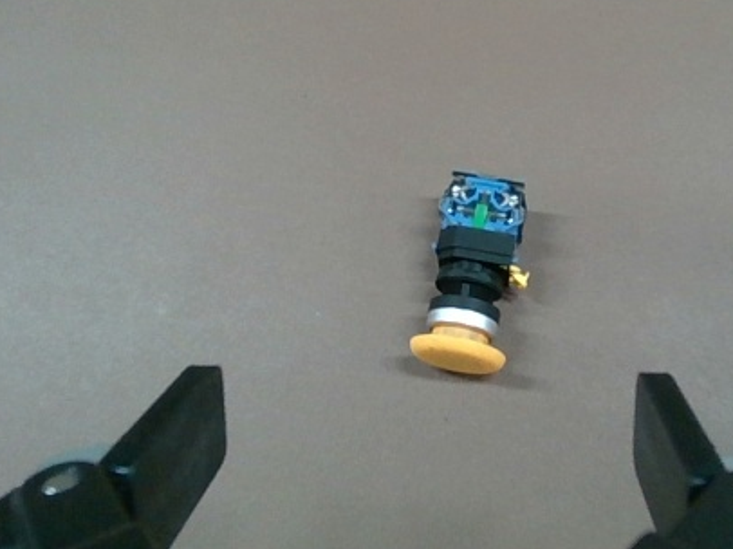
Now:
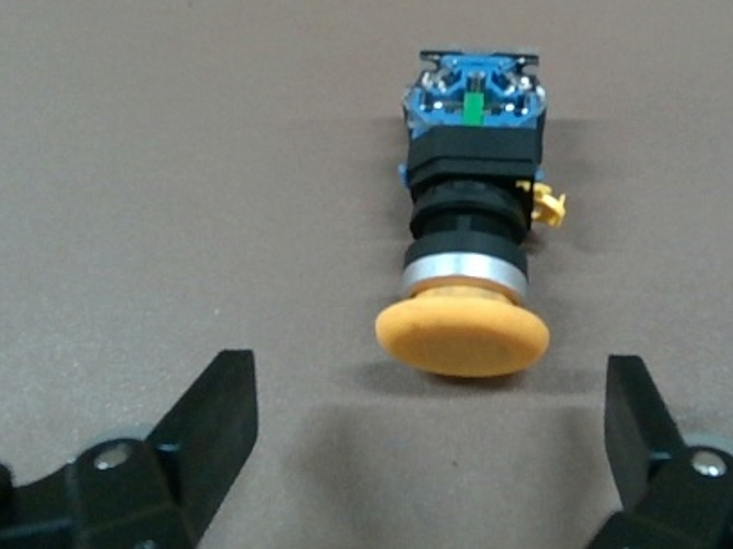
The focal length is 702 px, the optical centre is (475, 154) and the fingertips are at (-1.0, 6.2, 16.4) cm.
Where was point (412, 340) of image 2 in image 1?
[429, 353]
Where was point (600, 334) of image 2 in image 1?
[541, 356]
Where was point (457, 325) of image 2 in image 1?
[454, 351]
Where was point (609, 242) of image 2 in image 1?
[554, 299]
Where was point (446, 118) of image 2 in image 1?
[463, 220]
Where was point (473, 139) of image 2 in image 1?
[477, 237]
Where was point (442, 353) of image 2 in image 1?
[445, 361]
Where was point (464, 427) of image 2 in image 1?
[454, 399]
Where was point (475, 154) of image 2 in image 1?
[477, 247]
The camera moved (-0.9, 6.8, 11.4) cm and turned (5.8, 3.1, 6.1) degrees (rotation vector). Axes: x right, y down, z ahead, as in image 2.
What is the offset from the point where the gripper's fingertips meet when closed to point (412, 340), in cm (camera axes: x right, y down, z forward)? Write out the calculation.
Same point in image 1: (429, 353)
Lens distortion: small
With the camera's turn undone = (429, 353) rotated by (-5.8, -3.1, -6.1) degrees = (415, 439)
Disparity in y = 439 - 340 = 99 px
Pixels from centre = 439 - 154 = 285 px
Depth = (focal length * move down - pixels from centre * move ahead) / disparity = (702 * 6.8 - 285 * 11.4) / 99 = (4773.6 - 3249) / 99 = 1524.6 / 99 = 15.4 cm
Right of the camera = (x - centre x) * depth / focal length = (412 - 475) * 15.4 / 702 = -1.4 cm
Down from the camera = (y - centre y) * depth / focal length = (340 - 154) * 15.4 / 702 = 4.1 cm
From the fingertips = (right, down, depth) - fingertips = (-1.4, 4.1, 15.4) - (-1.0, 6.2, 16.4) = (-0.4, -2.1, -1.0) cm
If I closed now, would that point be between the fingertips? no
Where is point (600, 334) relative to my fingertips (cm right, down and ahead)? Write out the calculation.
Same point in image 1: (541, 356)
Lens distortion: small
With the camera's turn undone = (541, 356) rotated by (-5.8, -3.1, -6.1) degrees = (530, 428)
Disparity in y = 428 - 334 = 94 px
Pixels from centre = 428 - 154 = 274 px
Depth = (focal length * move down - pixels from centre * move ahead) / disparity = (702 * 6.8 - 274 * 11.4) / 94 = (4773.6 - 3123.6) / 94 = 1650 / 94 = 17.6 cm
Right of the camera = (x - centre x) * depth / focal length = (600 - 475) * 17.6 / 702 = 3.1 cm
Down from the camera = (y - centre y) * depth / focal length = (334 - 154) * 17.6 / 702 = 4.5 cm
From the fingertips = (right, down, depth) - fingertips = (3.1, 4.5, 17.6) - (-1.0, 6.2, 16.4) = (4.1, -1.7, 1.2) cm
If I closed now, would that point be between the fingertips? maybe
